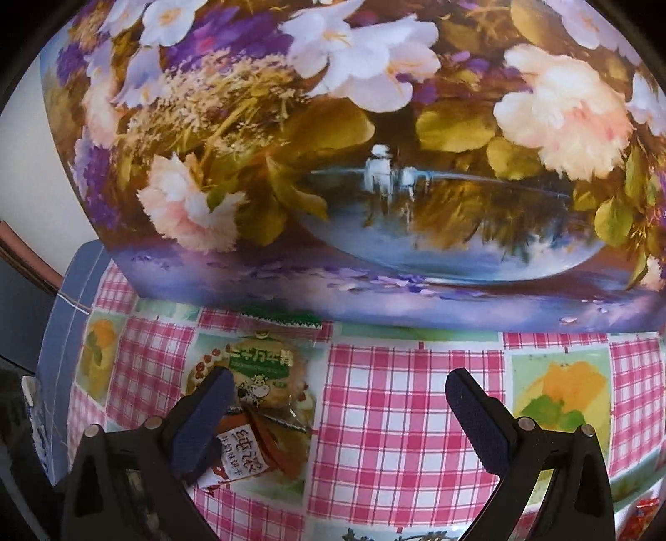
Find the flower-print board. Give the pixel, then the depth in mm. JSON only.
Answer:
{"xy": [375, 167], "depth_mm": 94}

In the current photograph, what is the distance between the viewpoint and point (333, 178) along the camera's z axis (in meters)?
0.102

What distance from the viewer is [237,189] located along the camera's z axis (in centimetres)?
11.4

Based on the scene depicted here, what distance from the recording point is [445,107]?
6.9cm

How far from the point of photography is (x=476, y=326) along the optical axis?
0.507 feet

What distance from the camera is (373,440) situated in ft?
0.461

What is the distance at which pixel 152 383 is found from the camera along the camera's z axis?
18.5 centimetres

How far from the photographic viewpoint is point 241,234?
13.6cm

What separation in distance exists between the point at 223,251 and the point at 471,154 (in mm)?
146

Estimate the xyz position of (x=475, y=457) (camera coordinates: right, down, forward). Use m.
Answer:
(0.088, 0.105, 0.121)

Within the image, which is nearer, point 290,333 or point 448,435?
point 448,435

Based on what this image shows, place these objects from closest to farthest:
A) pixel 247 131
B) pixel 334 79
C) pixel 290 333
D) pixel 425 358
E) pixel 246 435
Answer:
pixel 334 79 < pixel 247 131 < pixel 246 435 < pixel 425 358 < pixel 290 333

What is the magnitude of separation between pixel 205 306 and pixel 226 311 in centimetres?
2.4

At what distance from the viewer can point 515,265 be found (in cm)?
11.1

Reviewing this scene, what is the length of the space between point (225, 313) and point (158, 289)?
85mm

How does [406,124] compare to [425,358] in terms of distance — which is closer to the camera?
[406,124]

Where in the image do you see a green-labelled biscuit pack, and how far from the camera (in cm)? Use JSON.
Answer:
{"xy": [260, 375], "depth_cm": 14.9}

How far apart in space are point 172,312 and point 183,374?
0.224 feet

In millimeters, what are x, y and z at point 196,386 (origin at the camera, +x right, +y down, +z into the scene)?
(-117, 77, 177)
